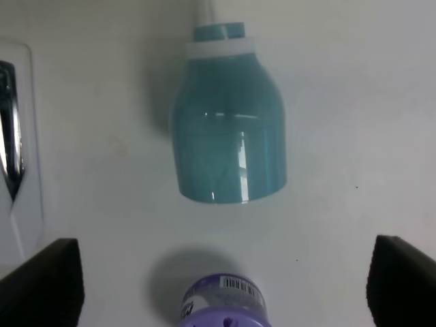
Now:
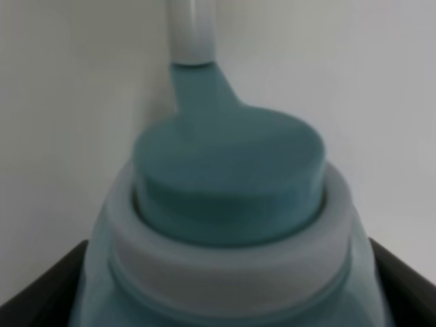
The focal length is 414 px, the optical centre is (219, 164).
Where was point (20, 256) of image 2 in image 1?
out of view
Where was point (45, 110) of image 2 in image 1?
out of view
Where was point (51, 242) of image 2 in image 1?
out of view
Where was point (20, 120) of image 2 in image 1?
out of view
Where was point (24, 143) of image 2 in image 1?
out of view
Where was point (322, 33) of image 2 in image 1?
out of view
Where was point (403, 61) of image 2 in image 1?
out of view
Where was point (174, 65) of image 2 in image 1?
out of view
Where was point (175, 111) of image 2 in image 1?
out of view
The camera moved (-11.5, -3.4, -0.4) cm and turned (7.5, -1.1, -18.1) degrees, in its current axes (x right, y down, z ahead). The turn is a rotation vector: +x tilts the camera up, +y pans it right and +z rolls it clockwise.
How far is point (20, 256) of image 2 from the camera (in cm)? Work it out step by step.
Match in image 1: out of view, so can't triangulate
Depth by eye ≈ 30.9 cm
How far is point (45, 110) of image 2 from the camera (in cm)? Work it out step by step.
Match in image 1: out of view, so can't triangulate
Depth by eye ≈ 29.0 cm
